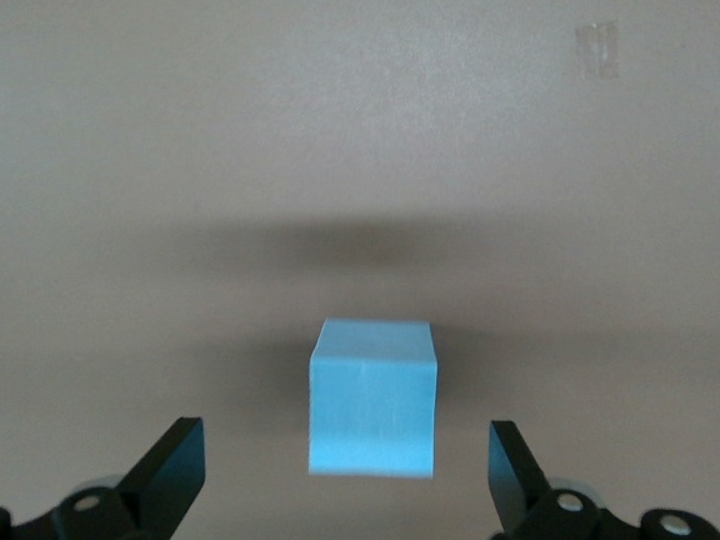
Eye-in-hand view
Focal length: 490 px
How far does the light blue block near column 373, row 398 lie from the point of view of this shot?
Depth: 22.6cm.
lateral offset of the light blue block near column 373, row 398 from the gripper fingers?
0.8cm right, approximately.
